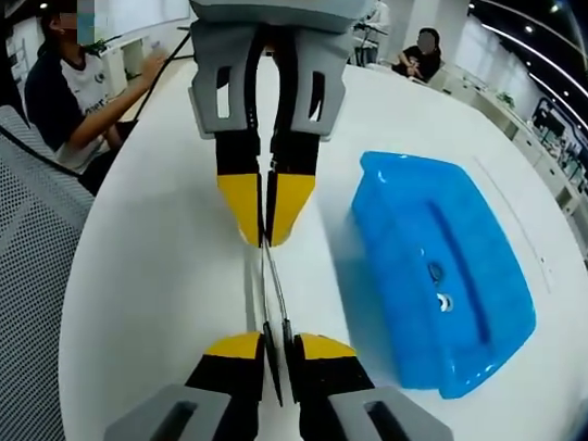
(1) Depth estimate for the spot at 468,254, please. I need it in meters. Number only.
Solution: 0.166
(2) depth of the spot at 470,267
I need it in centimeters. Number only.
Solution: 16.3
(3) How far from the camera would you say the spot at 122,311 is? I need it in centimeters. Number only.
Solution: 11.3
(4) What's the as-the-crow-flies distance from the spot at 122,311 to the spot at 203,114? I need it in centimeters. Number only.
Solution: 13.3
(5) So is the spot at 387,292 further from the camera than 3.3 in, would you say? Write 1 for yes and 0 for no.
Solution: 1
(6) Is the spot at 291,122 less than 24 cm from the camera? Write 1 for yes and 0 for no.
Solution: 1
